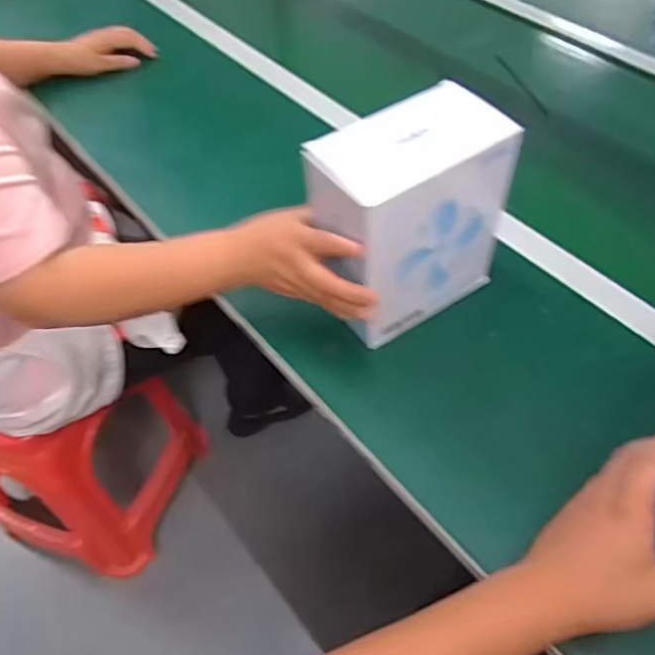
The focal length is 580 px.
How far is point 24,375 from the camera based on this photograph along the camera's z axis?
0.786 meters

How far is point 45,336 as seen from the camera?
2.496 ft

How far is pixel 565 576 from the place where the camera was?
1.280ft

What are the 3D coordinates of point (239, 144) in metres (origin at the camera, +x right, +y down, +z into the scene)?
(-0.140, -0.292, 0.935)

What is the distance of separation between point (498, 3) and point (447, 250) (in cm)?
77.7

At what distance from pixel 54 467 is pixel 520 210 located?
32.36 inches

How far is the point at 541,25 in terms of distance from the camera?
3.402 ft

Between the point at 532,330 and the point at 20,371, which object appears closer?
the point at 532,330

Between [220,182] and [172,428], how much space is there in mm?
568

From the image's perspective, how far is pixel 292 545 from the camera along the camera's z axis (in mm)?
1166

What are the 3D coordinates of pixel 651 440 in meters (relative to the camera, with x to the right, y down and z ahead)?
(0.245, 0.085, 0.438)

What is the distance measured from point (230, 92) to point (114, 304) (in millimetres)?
525

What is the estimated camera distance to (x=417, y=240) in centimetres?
51.3

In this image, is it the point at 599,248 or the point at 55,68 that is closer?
the point at 599,248

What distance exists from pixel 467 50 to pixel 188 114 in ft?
1.911

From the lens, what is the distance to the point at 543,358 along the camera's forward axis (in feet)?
1.948

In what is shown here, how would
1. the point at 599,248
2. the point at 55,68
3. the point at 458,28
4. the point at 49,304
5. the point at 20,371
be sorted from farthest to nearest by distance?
the point at 458,28 > the point at 55,68 > the point at 20,371 > the point at 599,248 > the point at 49,304

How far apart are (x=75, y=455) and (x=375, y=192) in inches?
29.63

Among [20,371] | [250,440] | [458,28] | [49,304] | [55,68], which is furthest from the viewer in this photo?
[250,440]

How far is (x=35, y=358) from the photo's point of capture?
782mm

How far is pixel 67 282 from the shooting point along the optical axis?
55.8 centimetres

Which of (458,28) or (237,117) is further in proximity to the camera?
(458,28)

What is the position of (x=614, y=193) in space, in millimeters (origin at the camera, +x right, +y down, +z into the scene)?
(351, -163, 717)
